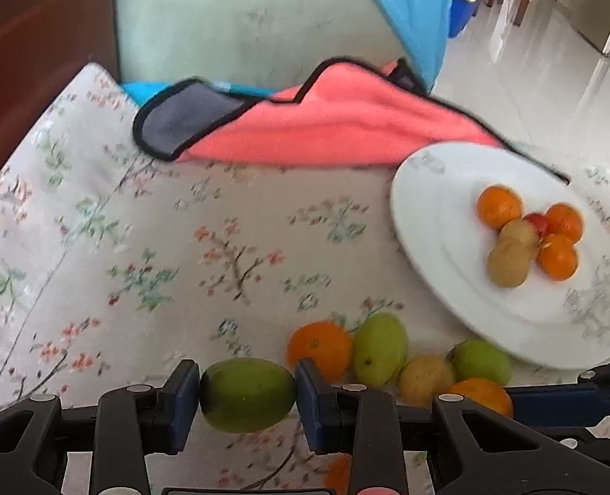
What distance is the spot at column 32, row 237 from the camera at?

around 219 millimetres

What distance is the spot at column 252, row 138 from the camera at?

around 297 millimetres

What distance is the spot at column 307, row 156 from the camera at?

around 315 millimetres

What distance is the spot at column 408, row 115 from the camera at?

around 338 millimetres

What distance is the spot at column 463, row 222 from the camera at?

around 294 millimetres

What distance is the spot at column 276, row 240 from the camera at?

around 263 millimetres

